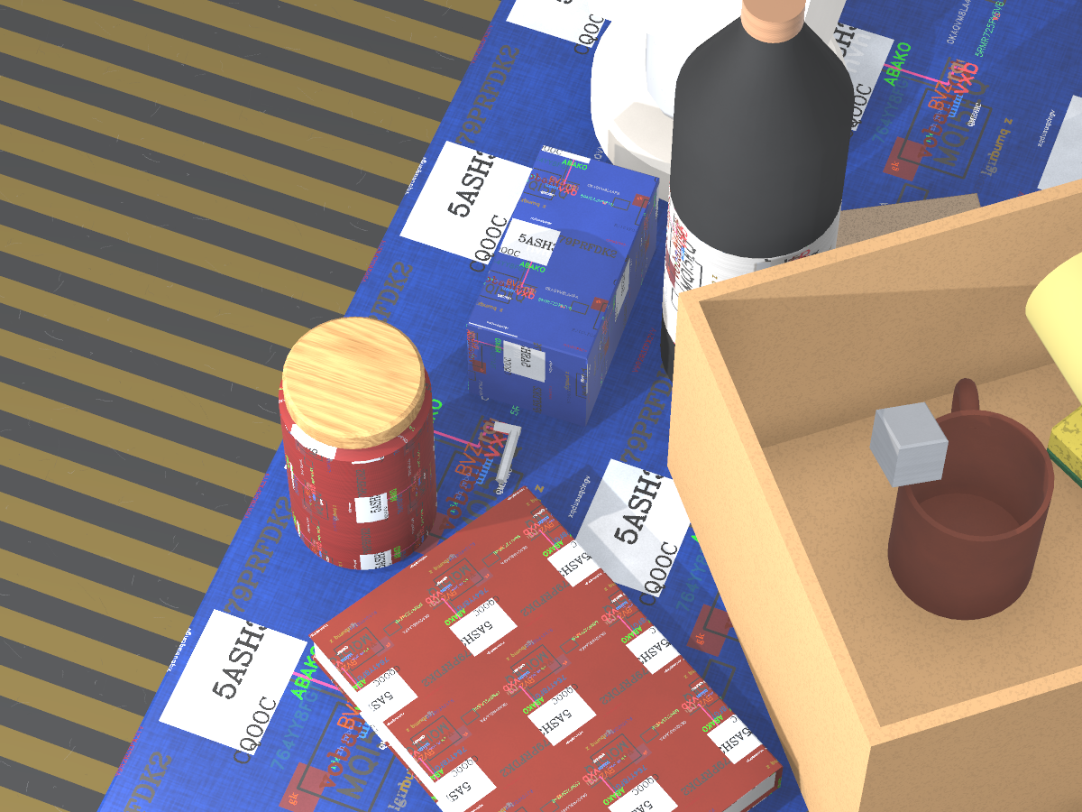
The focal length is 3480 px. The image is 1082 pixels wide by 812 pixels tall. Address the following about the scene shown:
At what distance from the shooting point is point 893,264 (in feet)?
5.729

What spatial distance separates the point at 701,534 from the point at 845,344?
12.6 cm

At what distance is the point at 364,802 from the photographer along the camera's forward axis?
1760 millimetres

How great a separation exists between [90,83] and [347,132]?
0.699 ft

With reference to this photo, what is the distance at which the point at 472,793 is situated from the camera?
1735 millimetres

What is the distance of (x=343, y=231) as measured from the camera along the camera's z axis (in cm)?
271.9

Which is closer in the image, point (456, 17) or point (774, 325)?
point (774, 325)

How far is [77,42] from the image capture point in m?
2.813

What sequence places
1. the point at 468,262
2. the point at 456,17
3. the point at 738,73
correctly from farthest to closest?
the point at 456,17, the point at 468,262, the point at 738,73

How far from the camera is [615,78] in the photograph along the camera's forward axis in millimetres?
1951

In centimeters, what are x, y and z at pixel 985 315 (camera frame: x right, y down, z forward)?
(23.3, -4.7, 182.2)

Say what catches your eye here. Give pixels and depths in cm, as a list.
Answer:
- jar (359, 443): 171.7 cm
- hex key (508, 448): 186.1 cm

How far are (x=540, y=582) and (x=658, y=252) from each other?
0.762 feet

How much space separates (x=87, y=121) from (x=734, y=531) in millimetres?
1162

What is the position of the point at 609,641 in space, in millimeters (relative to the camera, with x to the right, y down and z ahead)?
(35, 121, 1779)

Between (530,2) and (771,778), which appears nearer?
(771,778)

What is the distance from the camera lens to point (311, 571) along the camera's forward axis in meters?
1.828

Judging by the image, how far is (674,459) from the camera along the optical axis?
1.838m
